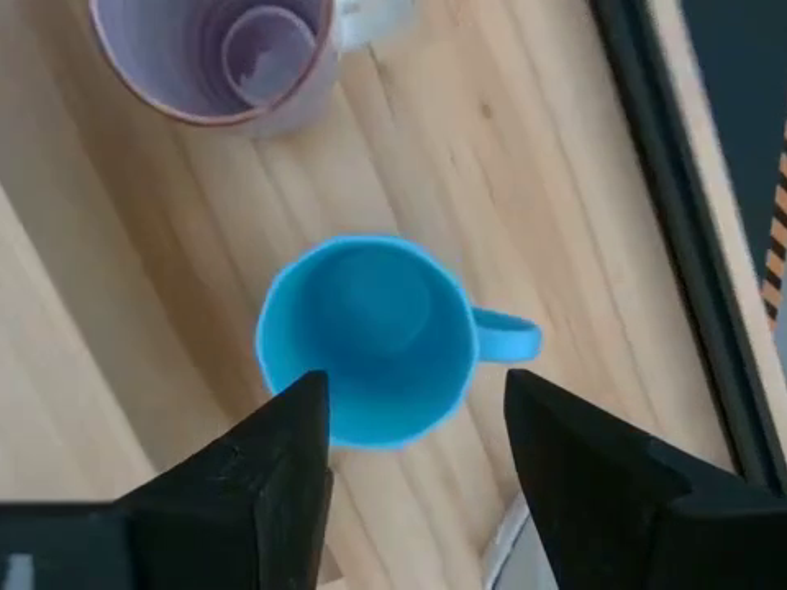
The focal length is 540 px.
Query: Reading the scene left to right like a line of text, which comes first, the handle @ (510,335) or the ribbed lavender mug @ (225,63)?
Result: the ribbed lavender mug
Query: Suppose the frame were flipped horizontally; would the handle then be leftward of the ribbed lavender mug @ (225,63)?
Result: yes
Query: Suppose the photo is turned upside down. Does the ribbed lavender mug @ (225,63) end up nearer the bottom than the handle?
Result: yes
